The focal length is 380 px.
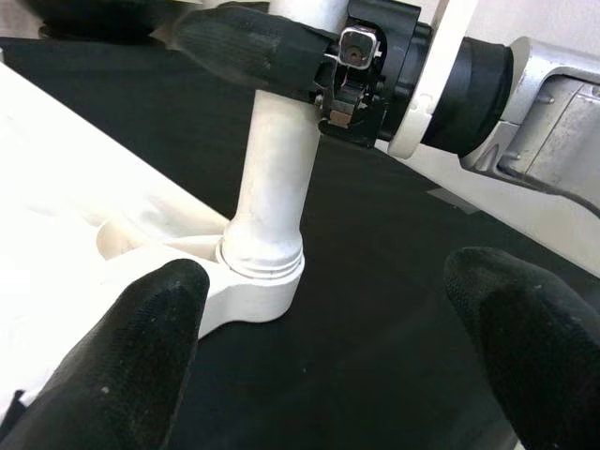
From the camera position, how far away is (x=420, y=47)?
0.143 metres

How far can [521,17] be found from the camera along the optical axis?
0.449 m

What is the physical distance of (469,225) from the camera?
0.479 metres

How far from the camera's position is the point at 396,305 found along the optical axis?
31.9 cm

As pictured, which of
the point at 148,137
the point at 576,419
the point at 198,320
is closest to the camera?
the point at 576,419

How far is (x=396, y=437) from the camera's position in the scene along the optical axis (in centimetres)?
22.3

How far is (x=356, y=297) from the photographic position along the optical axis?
315 millimetres

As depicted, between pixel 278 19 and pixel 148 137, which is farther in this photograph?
pixel 148 137

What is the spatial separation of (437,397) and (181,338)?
9.00 inches

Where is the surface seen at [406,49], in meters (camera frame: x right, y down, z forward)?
(0.038, -0.065, 0.141)

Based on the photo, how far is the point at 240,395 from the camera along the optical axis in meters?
0.221

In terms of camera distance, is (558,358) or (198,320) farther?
(198,320)

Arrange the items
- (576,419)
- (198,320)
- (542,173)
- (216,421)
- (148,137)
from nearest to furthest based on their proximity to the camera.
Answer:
(576,419) → (198,320) → (542,173) → (216,421) → (148,137)

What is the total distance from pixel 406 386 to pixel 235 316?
0.124 meters

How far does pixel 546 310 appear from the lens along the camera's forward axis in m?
0.067

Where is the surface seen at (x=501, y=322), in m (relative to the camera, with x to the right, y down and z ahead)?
(0.040, 0.020, 0.076)

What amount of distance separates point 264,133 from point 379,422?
183 millimetres

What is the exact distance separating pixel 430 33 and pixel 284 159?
0.099 meters

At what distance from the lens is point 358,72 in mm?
150

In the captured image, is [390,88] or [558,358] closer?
[558,358]

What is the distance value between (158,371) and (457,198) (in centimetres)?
53.5

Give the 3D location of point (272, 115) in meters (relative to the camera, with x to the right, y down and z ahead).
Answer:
(-0.016, -0.056, 0.195)

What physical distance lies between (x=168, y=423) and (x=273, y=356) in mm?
187
